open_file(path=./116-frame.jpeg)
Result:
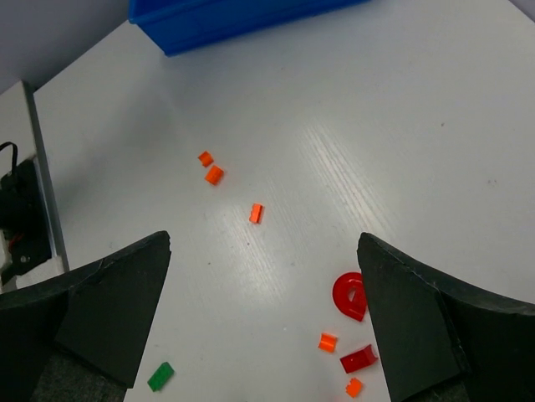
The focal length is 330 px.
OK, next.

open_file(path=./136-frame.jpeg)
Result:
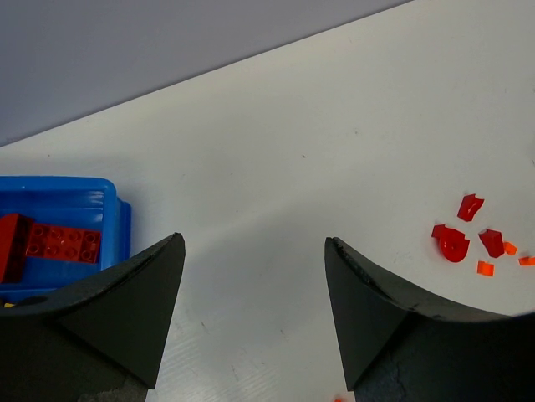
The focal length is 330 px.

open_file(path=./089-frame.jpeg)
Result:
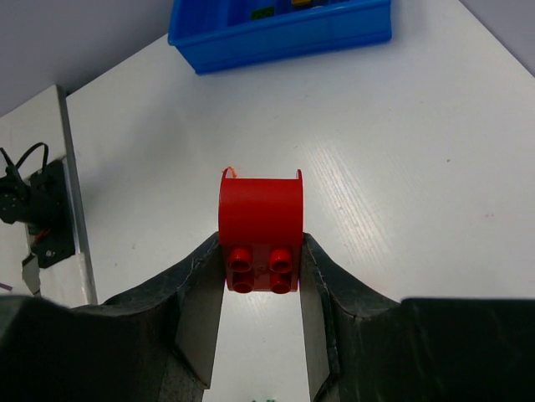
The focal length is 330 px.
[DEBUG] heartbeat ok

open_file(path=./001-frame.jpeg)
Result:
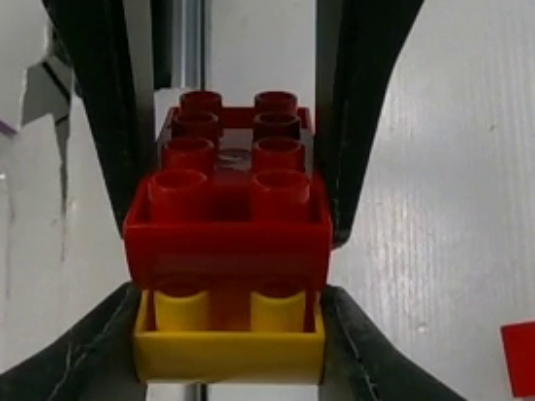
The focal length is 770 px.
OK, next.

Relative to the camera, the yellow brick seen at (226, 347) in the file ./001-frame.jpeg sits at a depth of 4.9 inches.
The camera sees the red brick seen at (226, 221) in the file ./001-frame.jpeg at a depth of 4.8 inches.
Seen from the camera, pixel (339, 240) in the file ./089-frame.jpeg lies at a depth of 16.9 inches.
